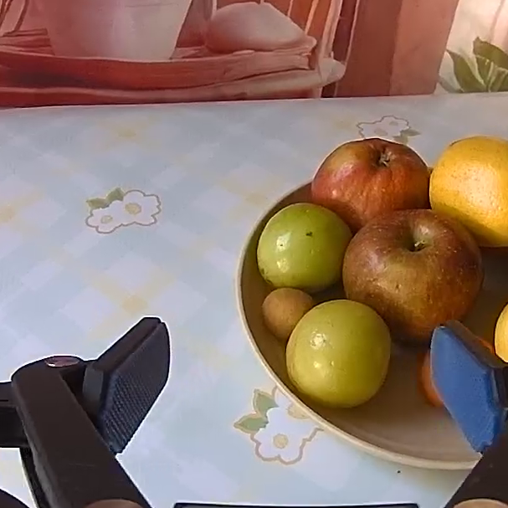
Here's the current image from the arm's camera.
> How wide is the green round fruit at (x=340, y=343) where the fingers would close on it? Answer in cm.
4.3
> Between the green round fruit at (x=340, y=343) and the large yellow citrus at (x=488, y=185), which is further from where the shot was taken?
large yellow citrus
